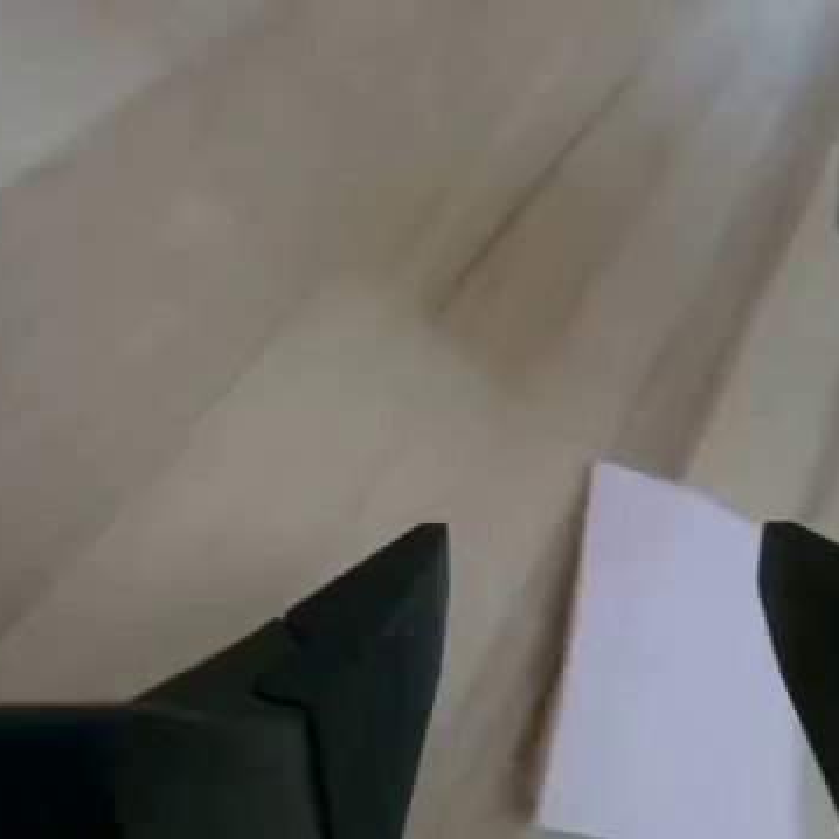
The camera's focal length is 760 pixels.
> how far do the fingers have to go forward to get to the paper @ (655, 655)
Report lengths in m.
0.049 m
